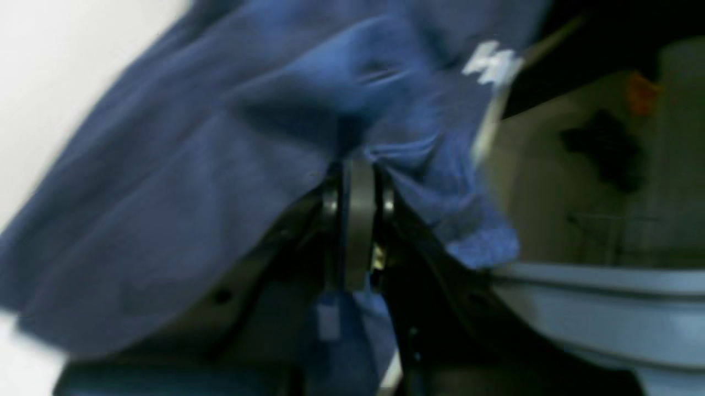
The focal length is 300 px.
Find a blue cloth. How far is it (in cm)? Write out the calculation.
Location: (282, 86)
Edge pixels: (23, 207), (489, 99)
Size in pixels = sqrt((489 - 23)^2 + (207 - 99)^2) = 478 px
Physical size: about 27.6 cm
Depth = focal length * physical size / size in pixels = 300 * 27.6 / 478 = 17.3 cm
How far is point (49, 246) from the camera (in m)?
0.13
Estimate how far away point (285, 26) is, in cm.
18.2
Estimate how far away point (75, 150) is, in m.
0.14
